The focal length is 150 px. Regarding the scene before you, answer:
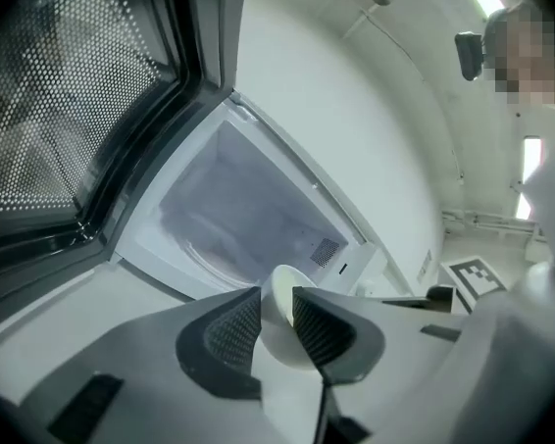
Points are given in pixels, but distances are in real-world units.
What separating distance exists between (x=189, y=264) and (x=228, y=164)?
0.277 m

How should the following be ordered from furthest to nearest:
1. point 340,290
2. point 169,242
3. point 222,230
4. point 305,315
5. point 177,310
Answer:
point 222,230 → point 340,290 → point 169,242 → point 305,315 → point 177,310

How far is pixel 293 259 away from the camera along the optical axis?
345 mm

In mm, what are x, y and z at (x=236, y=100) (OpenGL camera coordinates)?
(-45, 138, -135)

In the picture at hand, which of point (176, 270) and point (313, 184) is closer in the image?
point (176, 270)

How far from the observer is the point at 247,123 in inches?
5.90

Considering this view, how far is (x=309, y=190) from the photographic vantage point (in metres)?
0.201

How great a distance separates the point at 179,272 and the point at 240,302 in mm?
124

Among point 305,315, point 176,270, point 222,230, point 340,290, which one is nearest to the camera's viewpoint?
point 305,315

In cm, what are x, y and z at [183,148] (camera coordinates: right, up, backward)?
(-9.6, 7.6, -12.6)

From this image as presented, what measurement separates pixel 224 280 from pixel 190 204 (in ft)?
0.871

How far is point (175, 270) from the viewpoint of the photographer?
0.510 ft

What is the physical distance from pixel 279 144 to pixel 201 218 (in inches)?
12.78

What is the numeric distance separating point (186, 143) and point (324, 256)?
287 mm

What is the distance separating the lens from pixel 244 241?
1.501 feet

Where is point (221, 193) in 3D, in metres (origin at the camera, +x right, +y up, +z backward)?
(-0.162, 0.082, -0.403)

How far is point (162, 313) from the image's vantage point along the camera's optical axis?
6.1 centimetres

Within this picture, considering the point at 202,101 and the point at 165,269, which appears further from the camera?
the point at 165,269

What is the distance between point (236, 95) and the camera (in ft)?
0.422

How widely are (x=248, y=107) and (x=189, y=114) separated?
75 millimetres

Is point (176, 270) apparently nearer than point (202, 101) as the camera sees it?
No

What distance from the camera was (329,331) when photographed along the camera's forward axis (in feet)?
0.232

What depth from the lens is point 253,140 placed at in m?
0.158
